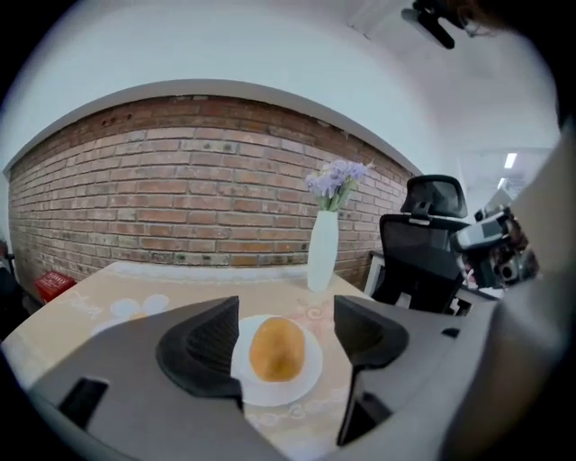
Which object has the greater depth, the spot at pixel (281, 107) or the spot at pixel (184, 181)?
Answer: spot at pixel (281, 107)
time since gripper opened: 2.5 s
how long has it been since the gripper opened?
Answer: it's been 2.5 seconds since the gripper opened.
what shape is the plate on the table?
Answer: round
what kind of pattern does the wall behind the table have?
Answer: rows of reddish-brown bricks
Okay, the spot at pixel (359, 263) versus the white vase near (322, 250): which one's closer to the camera?
Answer: white vase near (322, 250)
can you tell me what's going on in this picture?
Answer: a gripper's two dark fingers are over a table with a yellowish-orange item on a white plate, with a vase of purple flowers, a brick wall and a black office chair behind.
